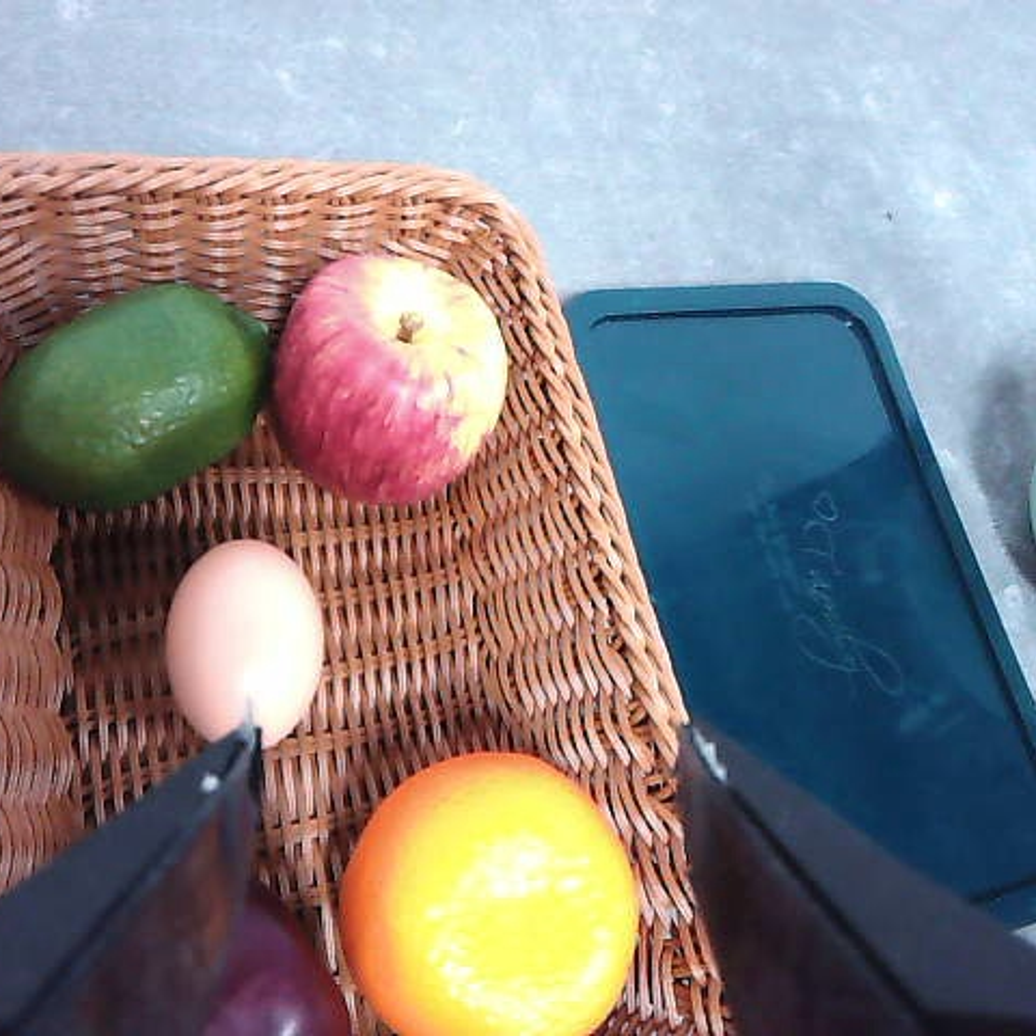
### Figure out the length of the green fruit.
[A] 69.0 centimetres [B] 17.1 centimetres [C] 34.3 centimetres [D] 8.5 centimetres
D

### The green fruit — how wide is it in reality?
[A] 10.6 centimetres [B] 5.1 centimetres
B

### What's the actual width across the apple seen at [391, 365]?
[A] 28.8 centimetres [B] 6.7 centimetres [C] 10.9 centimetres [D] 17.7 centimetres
B

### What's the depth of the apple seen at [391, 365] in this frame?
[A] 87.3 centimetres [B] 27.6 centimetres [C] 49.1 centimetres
B

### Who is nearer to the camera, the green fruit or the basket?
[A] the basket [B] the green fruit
B

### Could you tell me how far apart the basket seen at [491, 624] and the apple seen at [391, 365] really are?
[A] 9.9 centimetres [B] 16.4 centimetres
A

